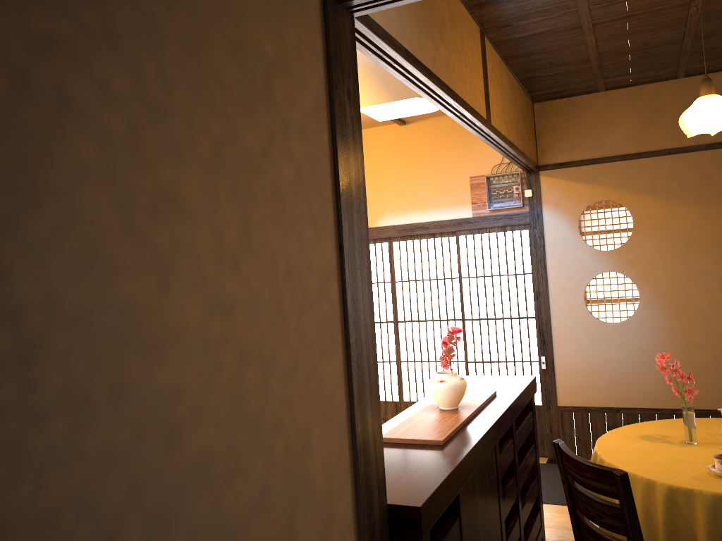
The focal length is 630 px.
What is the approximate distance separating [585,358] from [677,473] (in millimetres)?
2512

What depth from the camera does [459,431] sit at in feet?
8.62

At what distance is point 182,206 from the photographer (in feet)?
3.74

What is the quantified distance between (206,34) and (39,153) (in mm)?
496

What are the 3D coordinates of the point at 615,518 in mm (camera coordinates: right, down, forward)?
(854, 891, 2095)

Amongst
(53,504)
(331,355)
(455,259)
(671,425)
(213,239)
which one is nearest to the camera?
(53,504)

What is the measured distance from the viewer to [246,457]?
126cm

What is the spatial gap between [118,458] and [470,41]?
298cm

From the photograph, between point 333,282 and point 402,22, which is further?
point 402,22

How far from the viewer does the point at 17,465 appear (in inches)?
31.9

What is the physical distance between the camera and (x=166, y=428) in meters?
1.06

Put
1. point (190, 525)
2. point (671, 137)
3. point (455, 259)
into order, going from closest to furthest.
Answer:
1. point (190, 525)
2. point (671, 137)
3. point (455, 259)

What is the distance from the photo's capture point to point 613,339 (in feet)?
16.8

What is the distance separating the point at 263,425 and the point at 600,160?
4.55m

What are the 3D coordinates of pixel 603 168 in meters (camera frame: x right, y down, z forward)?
(2.00, -0.69, 5.15)

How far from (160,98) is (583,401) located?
4.89 meters

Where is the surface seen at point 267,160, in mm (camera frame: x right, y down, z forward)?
(-212, -209, 1419)

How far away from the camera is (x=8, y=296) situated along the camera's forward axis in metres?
0.82

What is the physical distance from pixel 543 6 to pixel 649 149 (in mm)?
2144

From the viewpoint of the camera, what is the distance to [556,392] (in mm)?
5293

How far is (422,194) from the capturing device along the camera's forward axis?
5.79m

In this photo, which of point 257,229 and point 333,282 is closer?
point 257,229

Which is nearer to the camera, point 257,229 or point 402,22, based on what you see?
point 257,229
